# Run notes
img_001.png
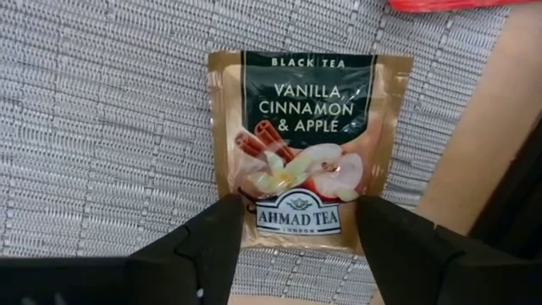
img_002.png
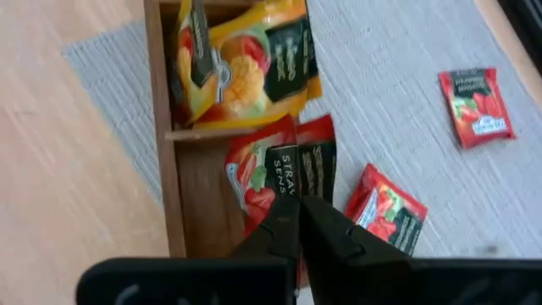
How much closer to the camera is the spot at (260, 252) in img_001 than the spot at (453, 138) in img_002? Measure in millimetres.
144 mm
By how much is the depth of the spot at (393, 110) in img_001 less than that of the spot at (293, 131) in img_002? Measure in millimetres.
45 mm
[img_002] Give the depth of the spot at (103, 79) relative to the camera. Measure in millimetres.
178 mm
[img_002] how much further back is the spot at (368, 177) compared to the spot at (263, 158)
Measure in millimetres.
76 mm
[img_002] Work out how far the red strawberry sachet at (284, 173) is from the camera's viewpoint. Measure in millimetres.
131 mm
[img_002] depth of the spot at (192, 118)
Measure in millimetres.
152 mm
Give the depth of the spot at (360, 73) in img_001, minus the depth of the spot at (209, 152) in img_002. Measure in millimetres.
-97 mm
